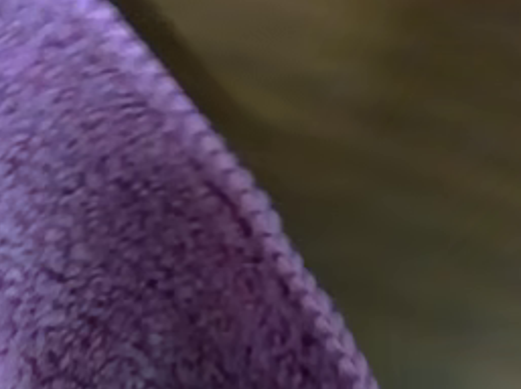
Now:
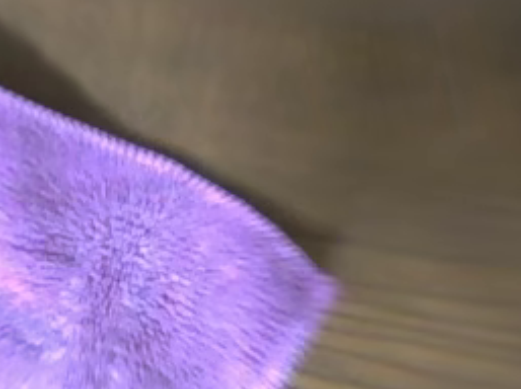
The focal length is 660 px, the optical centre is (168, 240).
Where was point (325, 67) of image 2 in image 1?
out of view
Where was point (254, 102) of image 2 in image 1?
out of view
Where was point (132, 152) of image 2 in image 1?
out of view
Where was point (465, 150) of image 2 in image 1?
out of view
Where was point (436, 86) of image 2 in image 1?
out of view
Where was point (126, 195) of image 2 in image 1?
out of view
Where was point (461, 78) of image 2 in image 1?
out of view
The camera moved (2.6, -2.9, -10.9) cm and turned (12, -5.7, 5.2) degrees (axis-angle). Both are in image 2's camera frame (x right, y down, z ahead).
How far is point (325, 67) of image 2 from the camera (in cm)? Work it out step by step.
In image 1: out of view, so can't triangulate
Depth by eye ≈ 19.8 cm
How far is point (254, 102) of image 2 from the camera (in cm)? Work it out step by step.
In image 1: out of view, so can't triangulate
Depth by eye ≈ 19.8 cm
